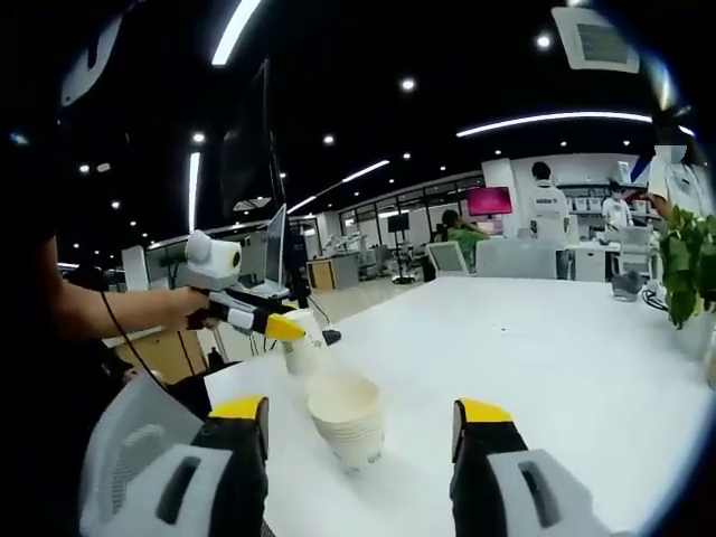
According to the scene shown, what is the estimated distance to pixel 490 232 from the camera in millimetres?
2731

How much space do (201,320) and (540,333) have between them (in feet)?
2.240

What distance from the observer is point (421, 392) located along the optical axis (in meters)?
0.361

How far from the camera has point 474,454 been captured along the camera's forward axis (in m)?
0.060

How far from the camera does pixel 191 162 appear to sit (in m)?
2.285

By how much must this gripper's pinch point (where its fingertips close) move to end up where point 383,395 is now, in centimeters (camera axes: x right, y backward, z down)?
(3.0, -24.5, 12.7)

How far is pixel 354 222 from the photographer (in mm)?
5481

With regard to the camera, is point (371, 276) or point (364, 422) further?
point (371, 276)

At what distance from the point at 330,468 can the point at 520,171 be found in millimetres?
5722

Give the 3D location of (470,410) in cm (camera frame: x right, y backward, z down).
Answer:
(5.1, -8.8, 5.5)

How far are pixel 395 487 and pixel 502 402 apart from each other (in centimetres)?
20.5

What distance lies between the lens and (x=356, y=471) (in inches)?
8.63

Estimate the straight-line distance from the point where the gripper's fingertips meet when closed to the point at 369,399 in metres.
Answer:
0.103

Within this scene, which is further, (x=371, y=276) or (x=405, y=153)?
(x=371, y=276)

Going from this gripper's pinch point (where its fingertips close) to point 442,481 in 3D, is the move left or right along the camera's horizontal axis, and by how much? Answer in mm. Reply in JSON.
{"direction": "right", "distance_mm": 81}

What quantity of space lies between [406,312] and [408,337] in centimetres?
20.3

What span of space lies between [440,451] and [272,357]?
1.614ft

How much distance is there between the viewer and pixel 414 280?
4837 mm

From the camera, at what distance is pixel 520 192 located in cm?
387.5

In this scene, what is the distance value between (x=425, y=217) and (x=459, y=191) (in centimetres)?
106.9

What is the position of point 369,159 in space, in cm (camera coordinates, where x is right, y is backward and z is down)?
(22.5, -428.8, -264.0)

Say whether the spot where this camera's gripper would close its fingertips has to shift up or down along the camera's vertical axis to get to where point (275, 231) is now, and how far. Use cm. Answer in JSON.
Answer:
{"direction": "up", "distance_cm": 25.2}

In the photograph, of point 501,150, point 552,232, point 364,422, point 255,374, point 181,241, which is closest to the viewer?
point 364,422

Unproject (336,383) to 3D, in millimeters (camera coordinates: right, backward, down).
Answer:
(-25, -247, 105)

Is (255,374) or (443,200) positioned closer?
(255,374)

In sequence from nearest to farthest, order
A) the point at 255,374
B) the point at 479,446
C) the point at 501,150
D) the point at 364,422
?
the point at 479,446, the point at 364,422, the point at 255,374, the point at 501,150

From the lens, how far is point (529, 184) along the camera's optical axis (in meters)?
3.651
